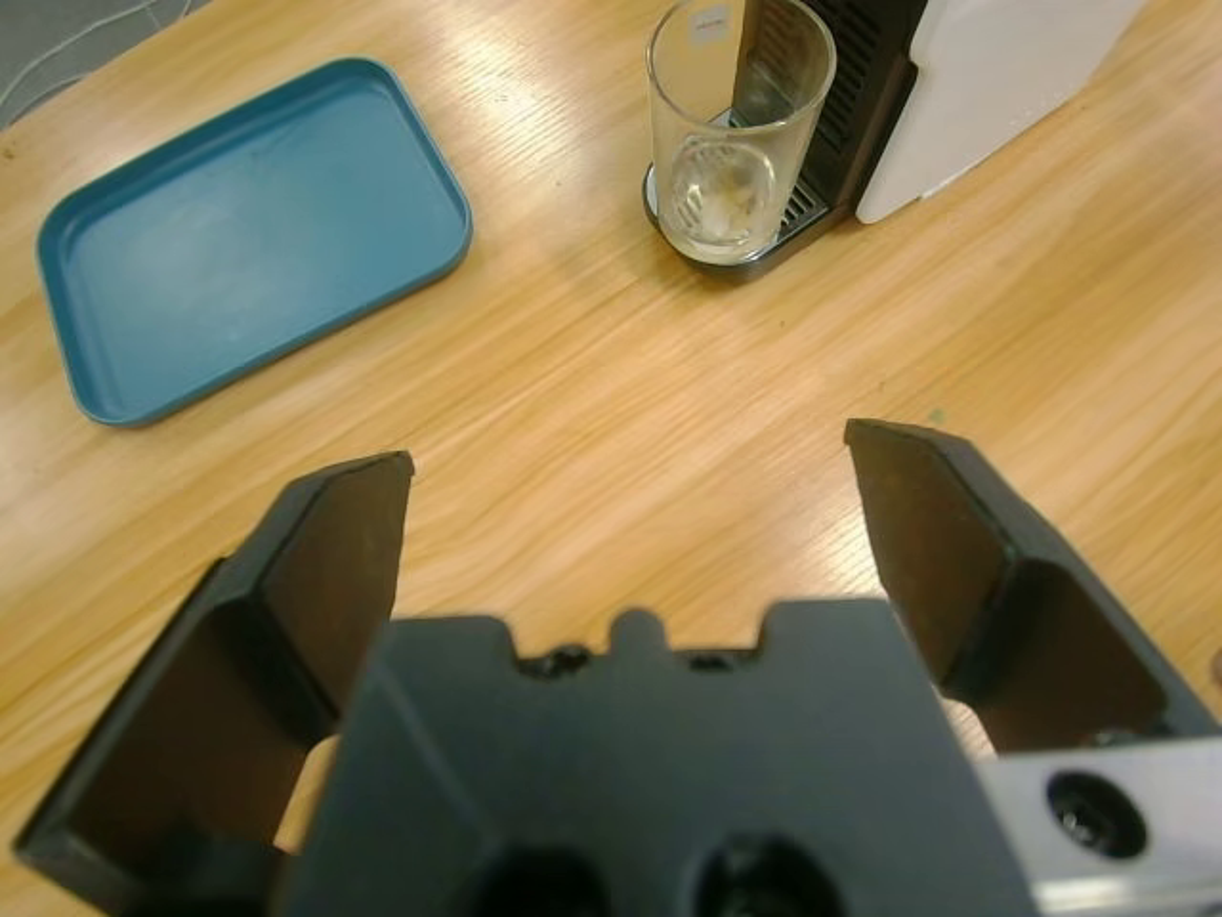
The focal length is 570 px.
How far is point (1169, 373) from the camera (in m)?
0.291
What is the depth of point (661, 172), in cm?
25.7
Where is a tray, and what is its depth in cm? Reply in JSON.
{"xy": [312, 205], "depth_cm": 33.4}
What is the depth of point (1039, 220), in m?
0.315
